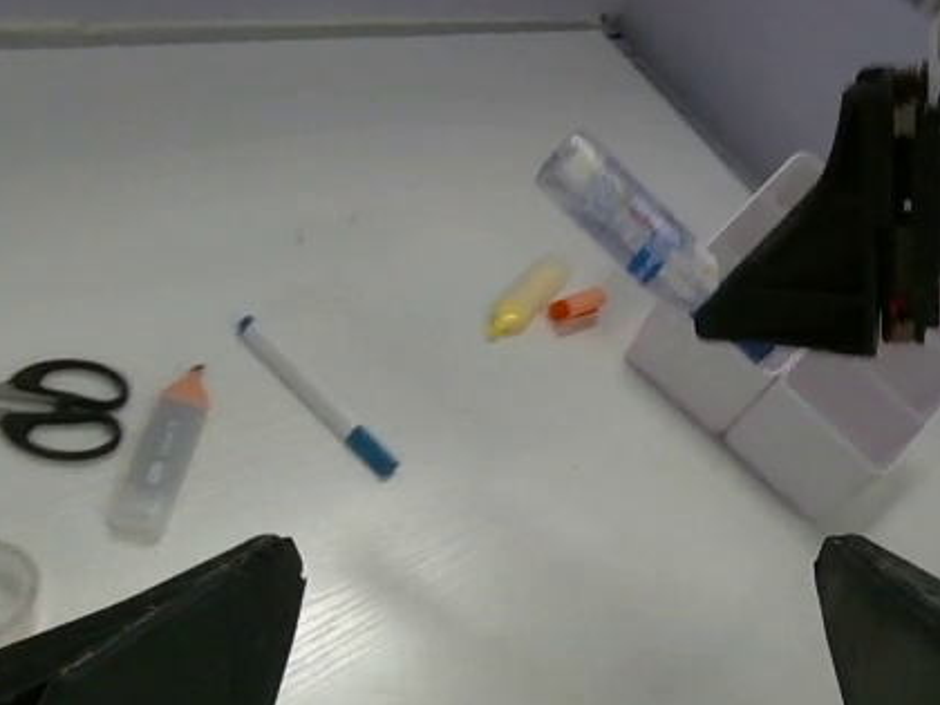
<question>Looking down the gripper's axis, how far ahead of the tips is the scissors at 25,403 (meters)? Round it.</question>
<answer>0.20 meters.</answer>
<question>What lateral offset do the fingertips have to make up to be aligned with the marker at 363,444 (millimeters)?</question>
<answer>Left 117 millimeters.</answer>
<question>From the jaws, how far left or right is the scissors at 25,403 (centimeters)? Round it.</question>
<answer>Left 26 centimeters.</answer>
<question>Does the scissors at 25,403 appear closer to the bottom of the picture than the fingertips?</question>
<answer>No.</answer>
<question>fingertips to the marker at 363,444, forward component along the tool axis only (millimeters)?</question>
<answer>225 millimeters.</answer>
